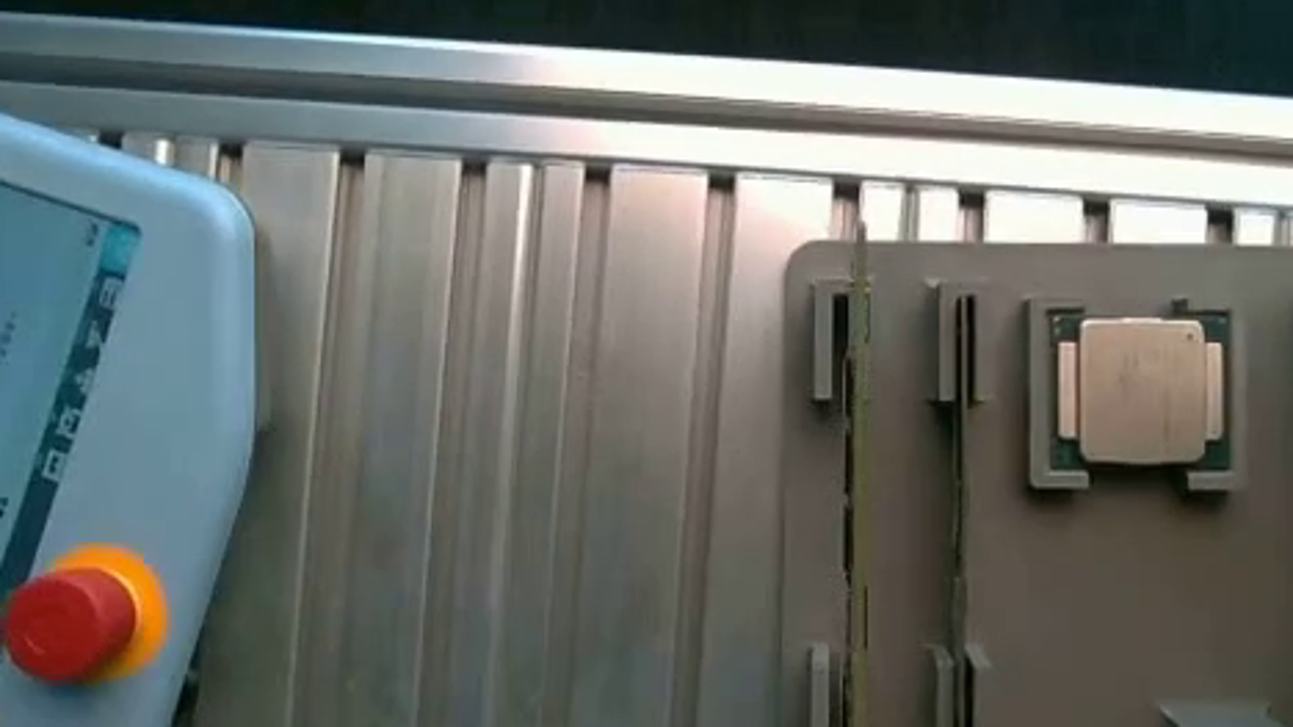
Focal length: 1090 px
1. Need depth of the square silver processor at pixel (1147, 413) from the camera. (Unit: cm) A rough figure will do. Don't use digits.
thirty-two centimetres
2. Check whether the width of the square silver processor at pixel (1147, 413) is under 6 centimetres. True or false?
true
